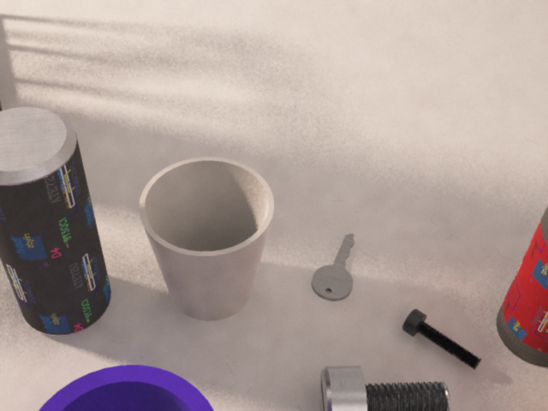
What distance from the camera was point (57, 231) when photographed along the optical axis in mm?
357

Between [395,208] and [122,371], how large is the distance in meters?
0.23

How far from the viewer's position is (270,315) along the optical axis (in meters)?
0.44

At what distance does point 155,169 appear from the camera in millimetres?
519

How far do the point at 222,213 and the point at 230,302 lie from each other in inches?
2.21

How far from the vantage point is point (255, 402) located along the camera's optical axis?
399 mm

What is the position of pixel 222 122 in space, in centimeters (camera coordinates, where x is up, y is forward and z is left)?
(6.4, 55.6, 4.0)

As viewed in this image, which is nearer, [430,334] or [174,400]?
[174,400]

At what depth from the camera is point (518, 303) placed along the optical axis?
15.91 inches

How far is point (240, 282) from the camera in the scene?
40.7 centimetres

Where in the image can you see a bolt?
(439, 339)

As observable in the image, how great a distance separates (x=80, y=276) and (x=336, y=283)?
15.6cm

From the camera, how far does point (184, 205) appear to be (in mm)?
433

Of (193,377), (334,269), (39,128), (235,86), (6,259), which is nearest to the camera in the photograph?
(39,128)

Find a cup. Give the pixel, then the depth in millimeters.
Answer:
(207,222), 447 millimeters

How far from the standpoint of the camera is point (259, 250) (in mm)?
398

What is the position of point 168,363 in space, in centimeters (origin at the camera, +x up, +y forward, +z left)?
(-9.0, 41.3, 6.0)

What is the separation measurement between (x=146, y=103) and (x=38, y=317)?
219 millimetres
